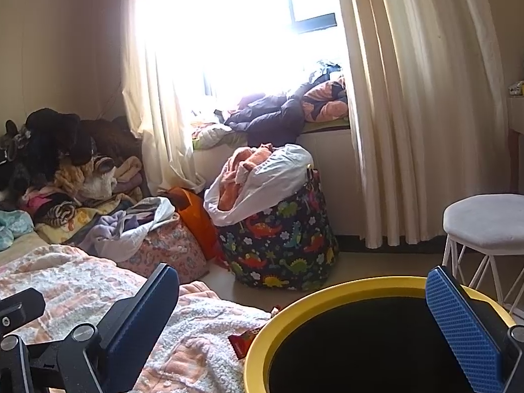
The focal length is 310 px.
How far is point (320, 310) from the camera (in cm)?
34.9
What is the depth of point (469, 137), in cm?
105.9
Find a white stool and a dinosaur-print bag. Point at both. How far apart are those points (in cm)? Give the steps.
White stool: at (492, 224), depth ≈ 62.5 cm
Dinosaur-print bag: at (286, 247), depth ≈ 120.3 cm
Gap in the image plane ≈ 53.7 cm
Depth gap = 120.3 - 62.5 = 57.8 cm
Distance = √(gap in the image plane² + depth gap²) = √(53.7² + 57.8²) = 78.9 cm
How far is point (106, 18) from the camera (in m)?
2.007
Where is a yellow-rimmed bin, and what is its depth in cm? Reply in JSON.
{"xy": [367, 344], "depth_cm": 35.7}
